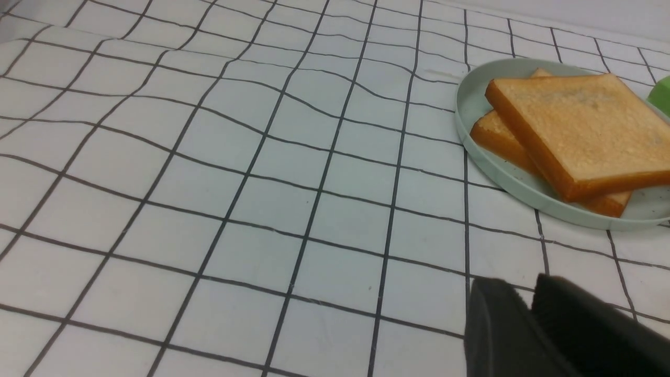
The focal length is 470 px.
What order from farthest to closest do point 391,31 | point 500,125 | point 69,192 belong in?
1. point 391,31
2. point 500,125
3. point 69,192

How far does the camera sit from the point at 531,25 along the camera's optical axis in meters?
0.506

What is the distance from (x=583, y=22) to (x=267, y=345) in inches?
19.83

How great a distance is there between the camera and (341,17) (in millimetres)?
457

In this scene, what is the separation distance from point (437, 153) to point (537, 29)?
25.7 cm

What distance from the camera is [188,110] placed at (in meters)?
0.326

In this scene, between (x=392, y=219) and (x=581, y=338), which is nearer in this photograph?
(x=581, y=338)

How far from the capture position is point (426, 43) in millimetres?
447

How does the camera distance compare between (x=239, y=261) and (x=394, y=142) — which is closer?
(x=239, y=261)

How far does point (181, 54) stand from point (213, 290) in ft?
0.689

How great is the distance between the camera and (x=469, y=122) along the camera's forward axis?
0.367 metres

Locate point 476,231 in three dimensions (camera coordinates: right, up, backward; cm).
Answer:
(8.6, -2.3, -29.5)

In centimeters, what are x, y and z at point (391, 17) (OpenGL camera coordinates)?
(5.3, 17.7, -47.3)

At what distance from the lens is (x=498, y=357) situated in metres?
0.080

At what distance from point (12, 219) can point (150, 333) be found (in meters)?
0.103

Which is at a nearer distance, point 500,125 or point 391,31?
point 500,125

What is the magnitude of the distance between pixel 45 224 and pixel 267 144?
136mm

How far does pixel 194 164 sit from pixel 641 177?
284 mm

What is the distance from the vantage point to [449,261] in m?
0.277

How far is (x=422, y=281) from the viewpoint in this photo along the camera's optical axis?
26.4 centimetres

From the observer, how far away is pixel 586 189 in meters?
0.292

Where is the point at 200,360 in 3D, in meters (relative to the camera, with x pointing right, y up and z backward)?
(-0.063, -0.076, -0.217)

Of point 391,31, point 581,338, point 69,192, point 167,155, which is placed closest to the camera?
point 581,338
